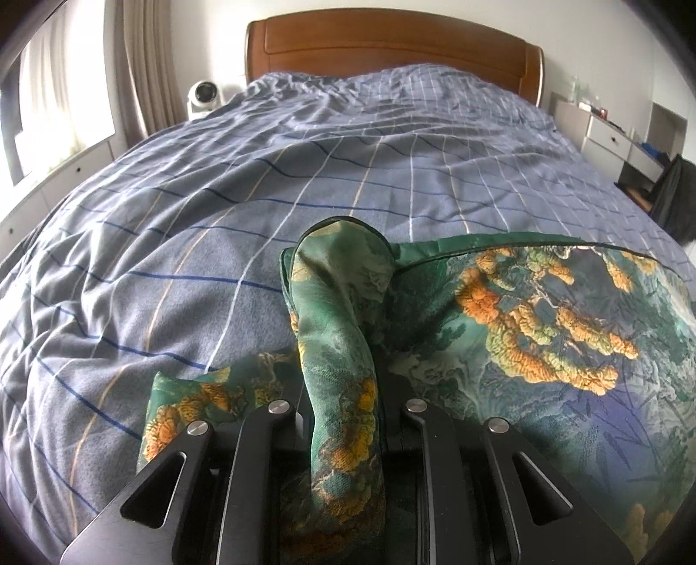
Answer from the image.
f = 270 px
* **d_depth(the point at (474,134), the point at (137,319)):** 0.397 metres
* **spatial distance the point at (388,88) to the point at (366,150):** 1.017 metres
* **distance camera to the garment at (543,313):** 0.113 metres
